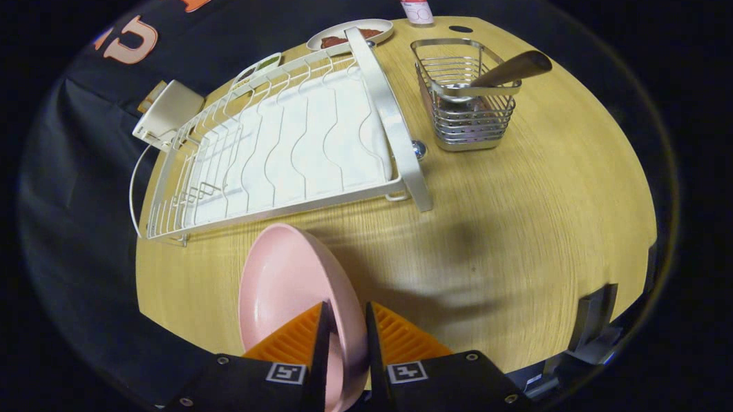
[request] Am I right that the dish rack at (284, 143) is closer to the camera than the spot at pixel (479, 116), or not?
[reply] No
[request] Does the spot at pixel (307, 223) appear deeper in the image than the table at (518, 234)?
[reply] Yes
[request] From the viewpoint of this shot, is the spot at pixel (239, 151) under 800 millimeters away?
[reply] Yes
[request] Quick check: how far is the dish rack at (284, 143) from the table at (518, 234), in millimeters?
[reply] Roughly 294 millimeters.
